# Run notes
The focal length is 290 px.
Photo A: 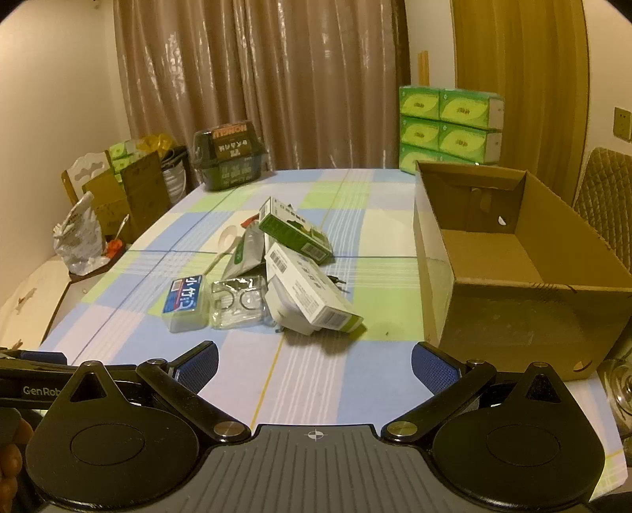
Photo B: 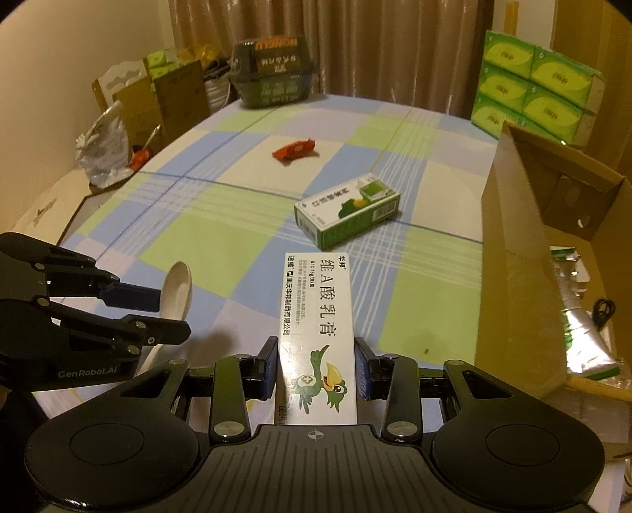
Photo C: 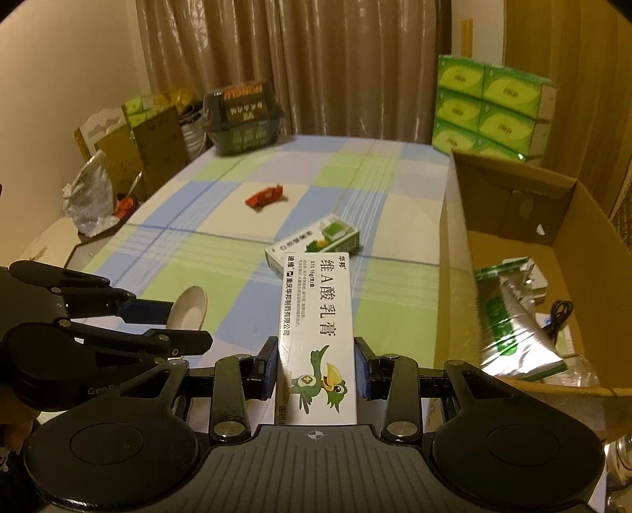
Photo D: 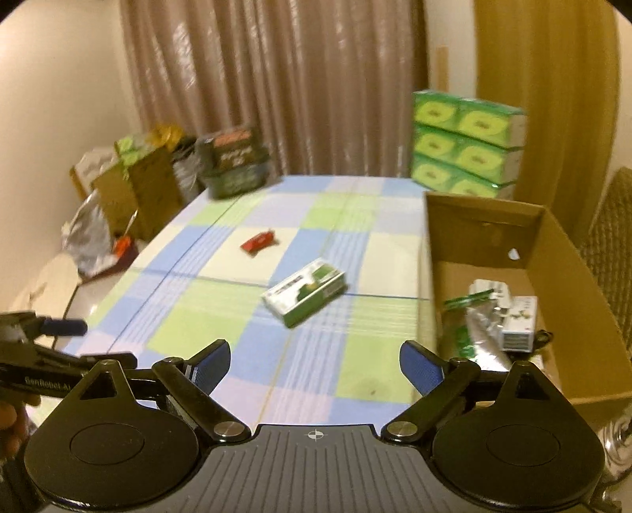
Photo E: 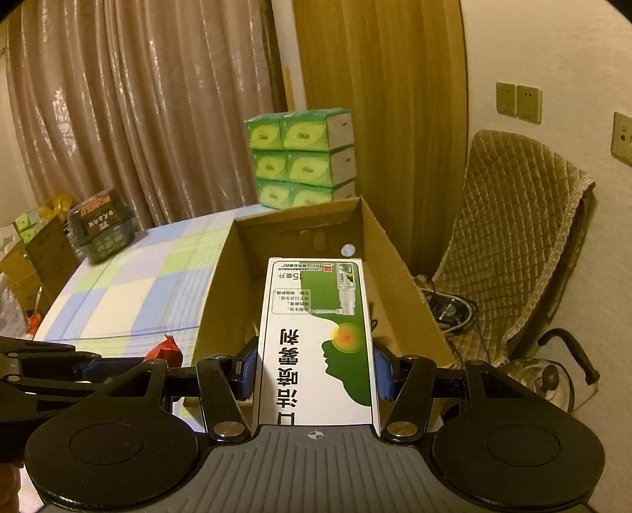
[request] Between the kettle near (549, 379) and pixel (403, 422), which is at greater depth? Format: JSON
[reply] {"answer": "kettle near (549, 379)"}
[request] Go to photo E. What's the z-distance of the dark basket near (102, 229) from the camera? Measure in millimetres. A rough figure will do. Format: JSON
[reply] {"answer_mm": 652}
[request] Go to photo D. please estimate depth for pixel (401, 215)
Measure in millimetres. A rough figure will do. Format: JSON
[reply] {"answer_mm": 607}
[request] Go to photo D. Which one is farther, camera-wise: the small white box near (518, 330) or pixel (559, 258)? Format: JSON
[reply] {"answer": "pixel (559, 258)"}
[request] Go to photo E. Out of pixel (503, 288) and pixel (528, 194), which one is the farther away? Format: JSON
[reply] {"answer": "pixel (503, 288)"}
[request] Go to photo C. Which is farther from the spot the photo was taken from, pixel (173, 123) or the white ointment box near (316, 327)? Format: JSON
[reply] {"answer": "pixel (173, 123)"}
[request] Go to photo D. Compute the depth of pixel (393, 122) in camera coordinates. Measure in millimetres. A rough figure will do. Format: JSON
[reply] {"answer_mm": 1354}
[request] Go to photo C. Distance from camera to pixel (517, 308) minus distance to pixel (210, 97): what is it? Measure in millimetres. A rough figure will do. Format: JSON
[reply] {"answer_mm": -362}
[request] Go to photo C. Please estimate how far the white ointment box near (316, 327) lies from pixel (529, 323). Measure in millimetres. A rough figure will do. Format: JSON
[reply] {"answer_mm": 193}
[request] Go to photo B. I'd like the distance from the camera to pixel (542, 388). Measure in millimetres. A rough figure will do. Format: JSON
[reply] {"answer_mm": 98}
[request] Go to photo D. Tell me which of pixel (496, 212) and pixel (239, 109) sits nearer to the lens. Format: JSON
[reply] {"answer": "pixel (496, 212)"}
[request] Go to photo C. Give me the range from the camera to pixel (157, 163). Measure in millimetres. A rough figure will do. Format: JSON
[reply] {"answer_mm": 1144}
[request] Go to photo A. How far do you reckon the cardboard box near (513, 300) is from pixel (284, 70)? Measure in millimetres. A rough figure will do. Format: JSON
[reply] {"answer_mm": 1623}
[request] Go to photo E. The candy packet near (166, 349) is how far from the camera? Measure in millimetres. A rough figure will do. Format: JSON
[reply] {"answer_mm": 161}
